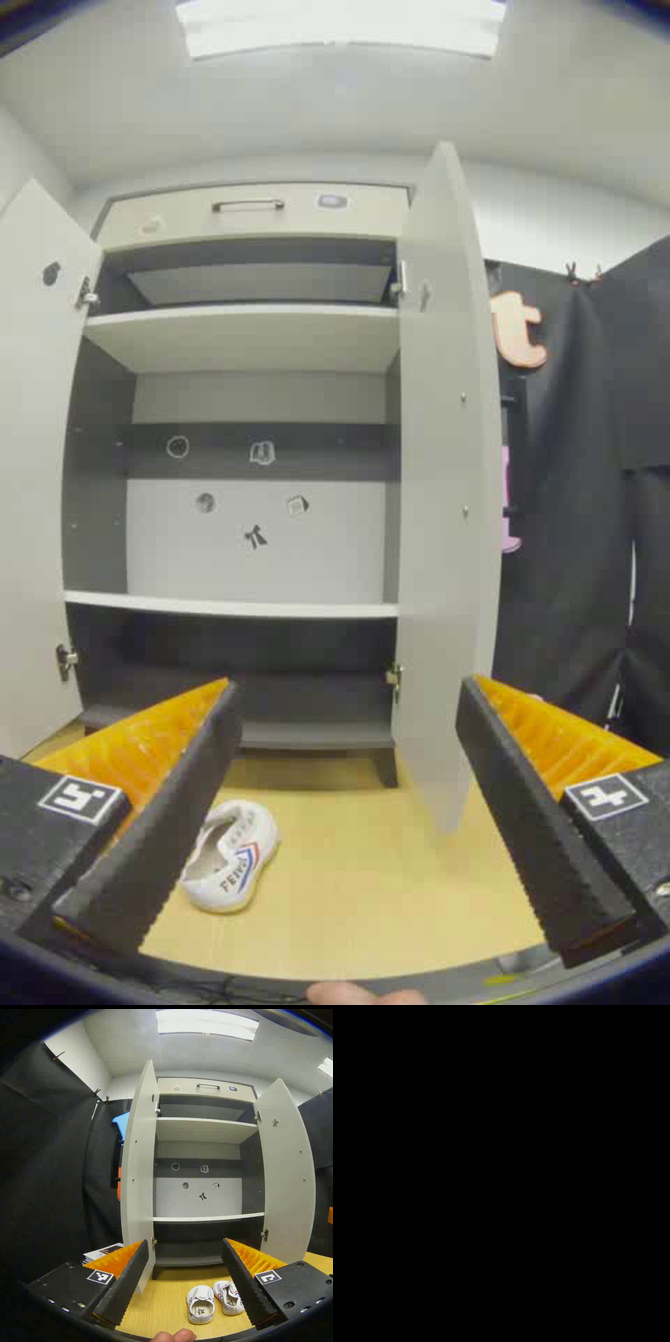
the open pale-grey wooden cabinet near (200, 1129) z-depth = 67.5 cm.
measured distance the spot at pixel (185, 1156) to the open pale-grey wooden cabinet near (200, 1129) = 20.7 cm.
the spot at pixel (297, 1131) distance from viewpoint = 30.8 cm.
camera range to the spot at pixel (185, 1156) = 82.6 cm.
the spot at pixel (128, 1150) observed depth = 28.8 cm.
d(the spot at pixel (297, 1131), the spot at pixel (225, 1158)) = 49.6 cm.
